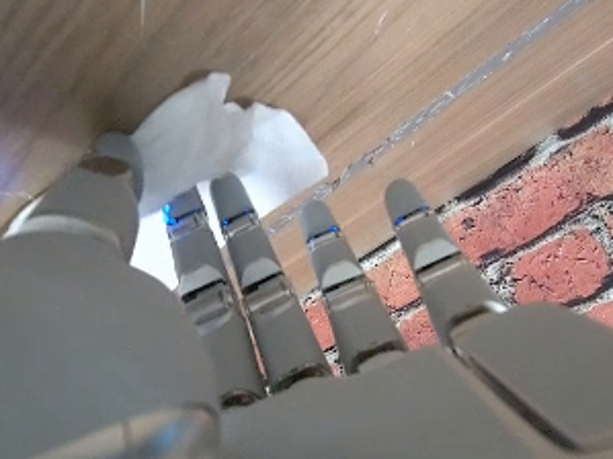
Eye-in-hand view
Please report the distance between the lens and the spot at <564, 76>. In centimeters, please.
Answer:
33.8 centimeters
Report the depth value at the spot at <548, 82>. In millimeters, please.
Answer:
332 millimeters
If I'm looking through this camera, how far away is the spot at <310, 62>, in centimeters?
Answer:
16.3 centimeters
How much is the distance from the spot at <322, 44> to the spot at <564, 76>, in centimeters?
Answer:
24.6 centimeters
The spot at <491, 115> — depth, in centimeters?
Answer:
32.7 centimeters
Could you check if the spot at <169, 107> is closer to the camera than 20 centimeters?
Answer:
yes
